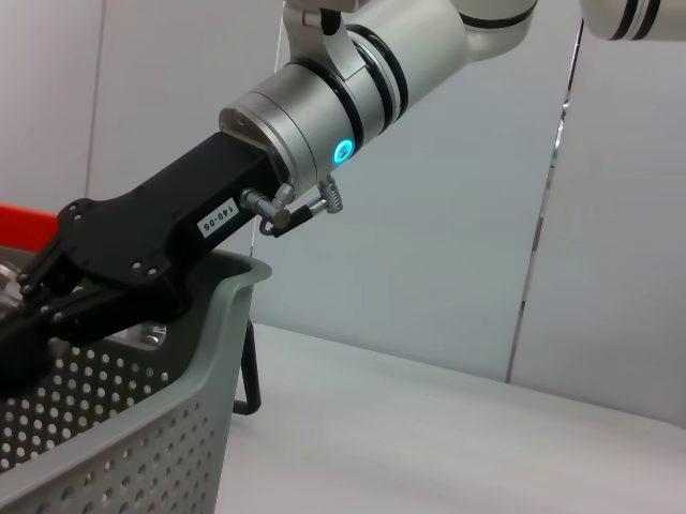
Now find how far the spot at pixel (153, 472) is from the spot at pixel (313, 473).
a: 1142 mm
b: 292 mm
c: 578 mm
b

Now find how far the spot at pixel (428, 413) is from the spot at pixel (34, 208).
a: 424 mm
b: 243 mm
a

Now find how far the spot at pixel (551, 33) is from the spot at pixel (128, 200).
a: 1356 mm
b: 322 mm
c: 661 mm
c

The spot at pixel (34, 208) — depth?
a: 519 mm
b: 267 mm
a

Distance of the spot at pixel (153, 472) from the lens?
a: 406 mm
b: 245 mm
b

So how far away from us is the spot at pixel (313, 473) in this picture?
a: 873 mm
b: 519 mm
b

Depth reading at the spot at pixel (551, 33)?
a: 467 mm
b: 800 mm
b

